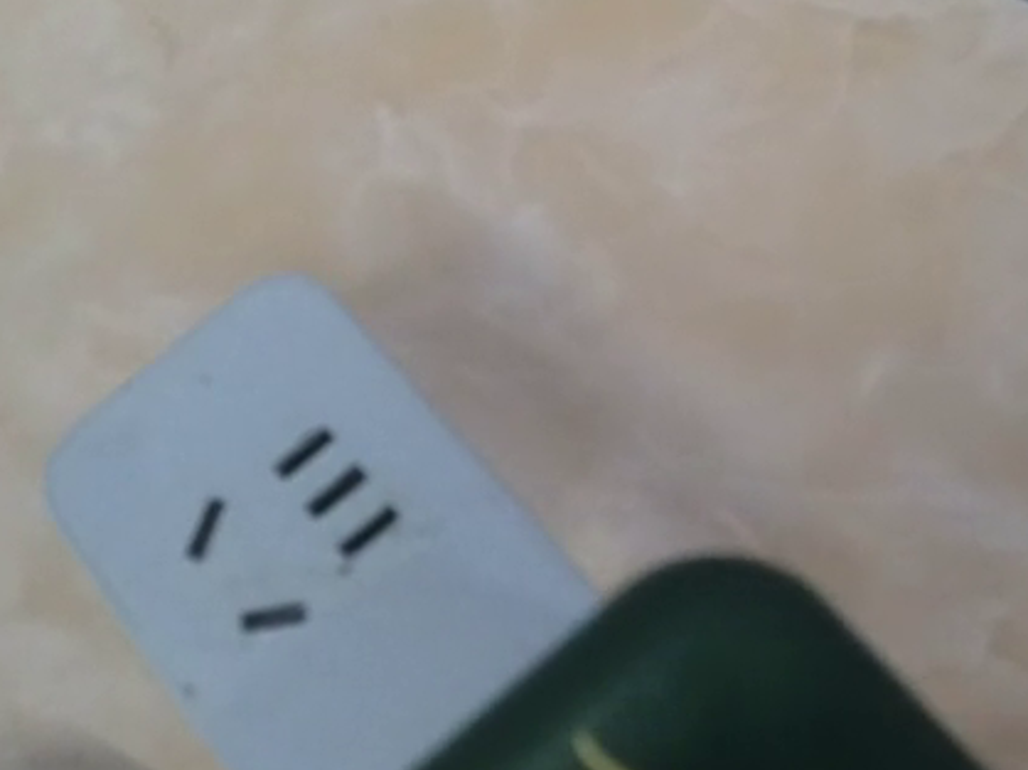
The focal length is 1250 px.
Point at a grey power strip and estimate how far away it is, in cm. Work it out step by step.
Position in the image: (333, 584)
Edge pixels: (157, 669), (448, 431)
Size in pixels = √((448 − 157)² + (669 − 431)²) = 376 px
Real size ≈ 4.3 cm
Distance from the camera = focal length × real size / size in pixels = 1250 × 4.3 / 376 = 14.3 cm
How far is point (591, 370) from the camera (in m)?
0.175
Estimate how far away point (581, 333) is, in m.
0.177
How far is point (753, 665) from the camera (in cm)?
7.3
